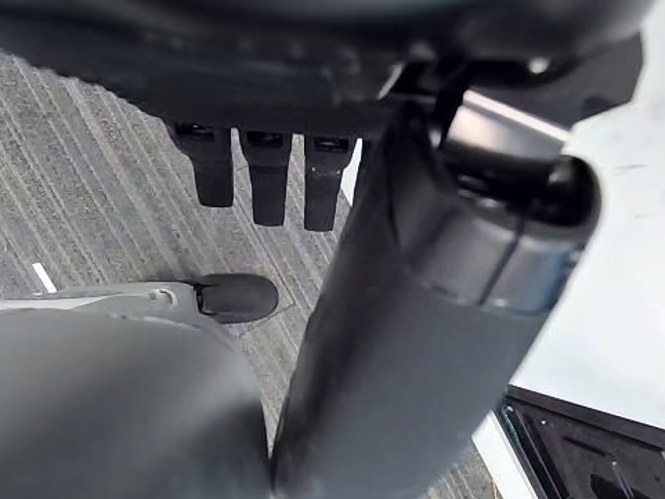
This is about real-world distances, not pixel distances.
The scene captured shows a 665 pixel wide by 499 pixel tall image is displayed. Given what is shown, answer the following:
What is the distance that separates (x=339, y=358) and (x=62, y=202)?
0.62m

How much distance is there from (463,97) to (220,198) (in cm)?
12.8

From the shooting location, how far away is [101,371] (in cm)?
7.7

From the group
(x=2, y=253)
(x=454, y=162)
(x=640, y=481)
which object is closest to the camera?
(x=454, y=162)

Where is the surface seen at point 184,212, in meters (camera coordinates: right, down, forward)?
(-0.208, -0.053, 0.595)

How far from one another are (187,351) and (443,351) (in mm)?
55

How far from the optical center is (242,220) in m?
0.61

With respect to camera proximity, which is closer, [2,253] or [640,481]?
[640,481]

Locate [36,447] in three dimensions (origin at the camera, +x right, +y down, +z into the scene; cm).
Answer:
(-4.3, 2.9, 6.3)

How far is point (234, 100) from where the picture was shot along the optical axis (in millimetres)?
69

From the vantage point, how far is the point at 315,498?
90 mm

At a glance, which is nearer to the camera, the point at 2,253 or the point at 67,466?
the point at 67,466

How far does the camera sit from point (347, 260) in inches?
2.43

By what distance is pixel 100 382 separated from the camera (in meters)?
0.08

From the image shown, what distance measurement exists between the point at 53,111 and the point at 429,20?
65.2 cm

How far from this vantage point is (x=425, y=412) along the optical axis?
0.07 metres

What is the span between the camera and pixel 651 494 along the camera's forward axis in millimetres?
361

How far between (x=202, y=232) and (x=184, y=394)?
543mm

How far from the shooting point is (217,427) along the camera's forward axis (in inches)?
3.33

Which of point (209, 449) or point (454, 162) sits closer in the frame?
point (454, 162)

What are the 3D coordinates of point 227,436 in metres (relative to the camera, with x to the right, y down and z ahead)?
(-0.021, 0.037, 0.086)

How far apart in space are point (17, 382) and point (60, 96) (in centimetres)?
61.5

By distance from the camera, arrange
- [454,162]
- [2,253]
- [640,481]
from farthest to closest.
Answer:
[2,253] > [640,481] > [454,162]
